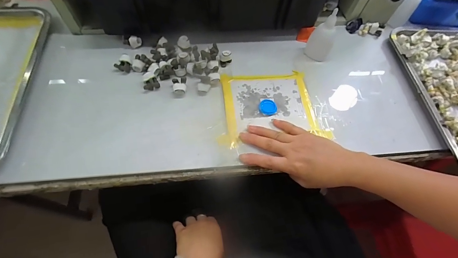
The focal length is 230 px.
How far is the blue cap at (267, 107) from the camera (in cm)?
38.2
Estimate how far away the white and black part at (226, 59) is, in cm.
41.6
